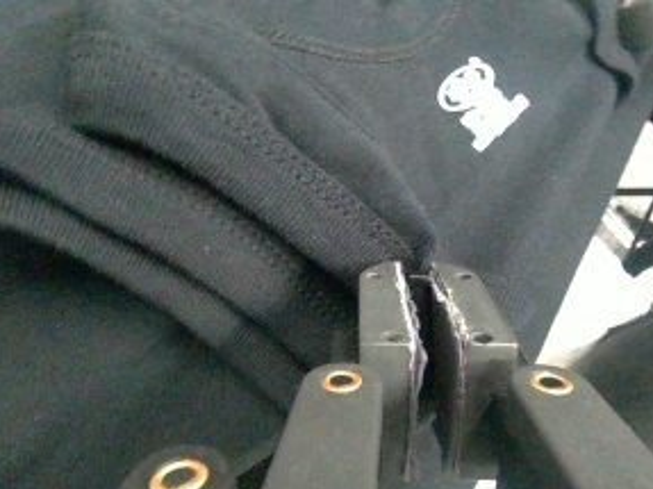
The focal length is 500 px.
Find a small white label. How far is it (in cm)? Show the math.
Location: (469, 96)
Edges: (451, 73), (506, 128)
Size in pixels = sqrt((506 - 451)^2 + (128 - 73)^2) = 78 px
Real size ≈ 2.6 cm
Distance from the camera = focal length * real size / size in pixels = 500 * 2.6 / 78 = 16.7 cm
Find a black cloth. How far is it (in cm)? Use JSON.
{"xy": [215, 144], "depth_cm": 8.4}
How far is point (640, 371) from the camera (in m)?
0.199
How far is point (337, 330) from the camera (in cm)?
9.4
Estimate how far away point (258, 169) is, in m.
0.087
